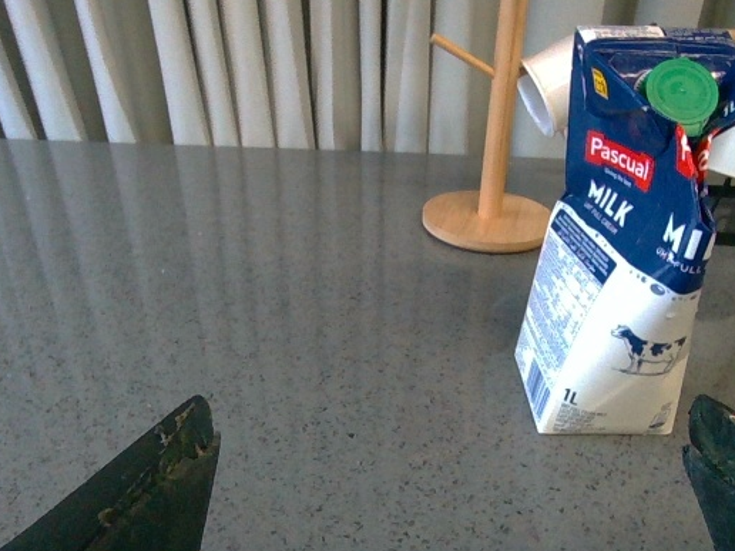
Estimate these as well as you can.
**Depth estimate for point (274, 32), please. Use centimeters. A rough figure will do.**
Approximately 66 centimeters.

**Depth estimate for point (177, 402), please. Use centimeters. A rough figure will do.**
Approximately 31 centimeters.

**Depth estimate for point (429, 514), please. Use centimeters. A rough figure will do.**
Approximately 25 centimeters.

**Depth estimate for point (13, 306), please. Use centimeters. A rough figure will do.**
Approximately 40 centimeters.

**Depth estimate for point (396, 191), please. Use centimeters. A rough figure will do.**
Approximately 61 centimeters.

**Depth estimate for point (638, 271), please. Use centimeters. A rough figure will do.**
Approximately 24 centimeters.

